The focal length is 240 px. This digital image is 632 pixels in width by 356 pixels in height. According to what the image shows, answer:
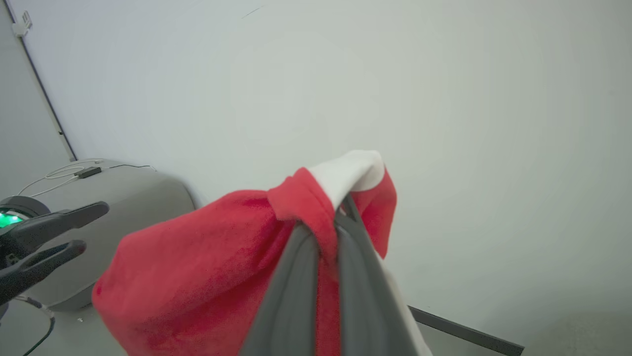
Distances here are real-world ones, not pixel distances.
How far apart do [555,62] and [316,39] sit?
1.022 feet

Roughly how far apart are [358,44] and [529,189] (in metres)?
0.319

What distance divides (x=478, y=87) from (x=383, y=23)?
0.153 meters

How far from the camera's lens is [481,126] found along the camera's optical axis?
333 millimetres

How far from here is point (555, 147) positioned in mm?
304

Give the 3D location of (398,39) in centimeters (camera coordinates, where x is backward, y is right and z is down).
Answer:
(-33.7, 11.3, -18.8)

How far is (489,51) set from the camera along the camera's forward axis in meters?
0.296

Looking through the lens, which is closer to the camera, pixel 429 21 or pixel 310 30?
pixel 429 21

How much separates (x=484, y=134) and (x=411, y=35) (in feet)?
0.550

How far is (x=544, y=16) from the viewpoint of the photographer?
26.1 cm

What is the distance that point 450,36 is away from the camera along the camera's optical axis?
309 mm

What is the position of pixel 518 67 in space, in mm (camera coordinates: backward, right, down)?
(-289, 243, -130)

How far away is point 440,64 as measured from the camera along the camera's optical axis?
326 mm

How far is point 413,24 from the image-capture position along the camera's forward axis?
0.323 m

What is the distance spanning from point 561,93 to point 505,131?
6.9cm

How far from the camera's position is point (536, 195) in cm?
33.5

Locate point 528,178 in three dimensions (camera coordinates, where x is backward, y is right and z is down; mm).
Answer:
(-330, 290, 4)

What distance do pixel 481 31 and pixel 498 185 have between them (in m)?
0.209

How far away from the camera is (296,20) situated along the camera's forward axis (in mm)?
390
